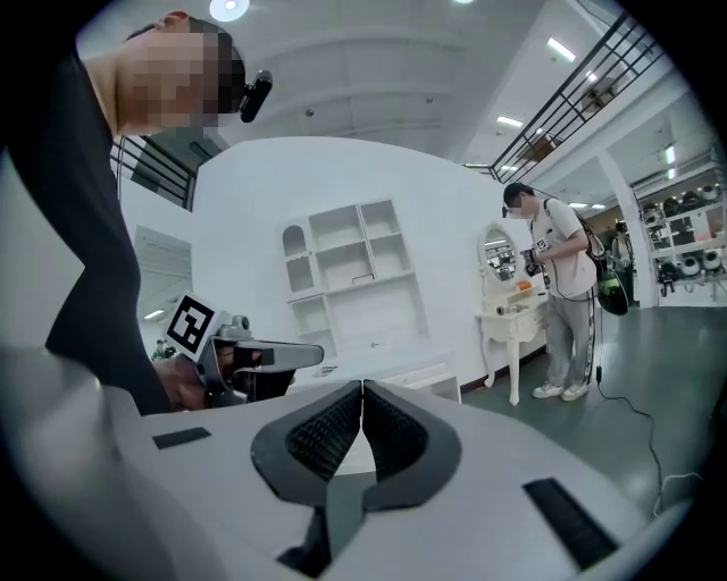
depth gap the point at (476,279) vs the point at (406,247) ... 0.20 m.
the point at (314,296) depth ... 1.20 m.
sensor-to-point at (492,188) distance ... 1.49 m.
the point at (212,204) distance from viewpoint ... 1.51 m.
